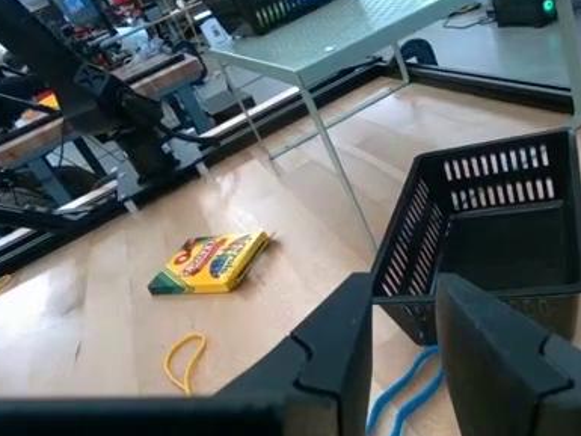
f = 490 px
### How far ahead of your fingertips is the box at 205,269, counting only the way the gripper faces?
29.6 cm

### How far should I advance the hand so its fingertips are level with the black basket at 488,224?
23.8 cm

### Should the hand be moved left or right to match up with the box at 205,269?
left

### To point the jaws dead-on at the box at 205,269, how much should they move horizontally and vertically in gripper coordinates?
15.2 cm left and 14.6 cm down

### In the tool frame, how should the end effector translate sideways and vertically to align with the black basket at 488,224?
8.0 cm right and 7.8 cm down

